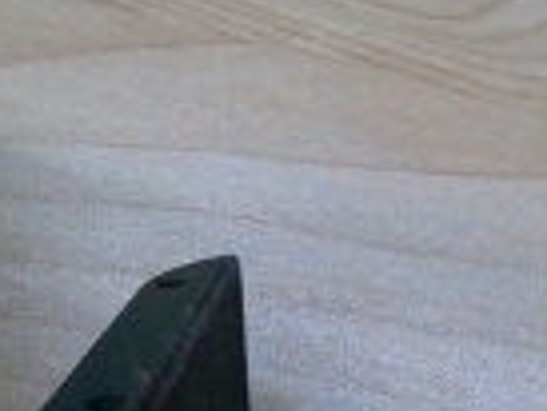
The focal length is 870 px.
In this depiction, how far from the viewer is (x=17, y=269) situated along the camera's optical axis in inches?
5.08

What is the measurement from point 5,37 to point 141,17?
0.02 meters

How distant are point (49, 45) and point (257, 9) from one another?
3.4cm

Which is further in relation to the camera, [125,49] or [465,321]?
[125,49]

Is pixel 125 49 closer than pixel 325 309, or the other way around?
pixel 325 309

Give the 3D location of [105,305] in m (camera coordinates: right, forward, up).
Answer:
(-0.023, 0.124, -0.014)

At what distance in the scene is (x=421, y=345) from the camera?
114 mm

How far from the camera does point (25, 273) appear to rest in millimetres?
128

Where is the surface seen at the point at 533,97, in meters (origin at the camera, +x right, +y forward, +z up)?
(0.041, 0.135, 0.017)

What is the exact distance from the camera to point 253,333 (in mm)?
118

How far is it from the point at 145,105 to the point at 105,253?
1.07 inches

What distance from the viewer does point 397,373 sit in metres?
0.11

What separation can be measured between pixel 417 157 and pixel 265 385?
0.138 ft

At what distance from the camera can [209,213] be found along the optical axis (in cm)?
13.0

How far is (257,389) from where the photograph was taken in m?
0.11

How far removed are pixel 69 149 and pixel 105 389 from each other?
73mm

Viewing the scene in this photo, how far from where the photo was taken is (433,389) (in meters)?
0.11

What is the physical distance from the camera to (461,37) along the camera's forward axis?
0.14 metres

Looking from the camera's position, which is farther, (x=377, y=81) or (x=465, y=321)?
(x=377, y=81)

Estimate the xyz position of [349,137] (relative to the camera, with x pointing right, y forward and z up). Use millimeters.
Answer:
(12, 135, 10)

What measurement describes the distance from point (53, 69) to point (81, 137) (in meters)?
0.02
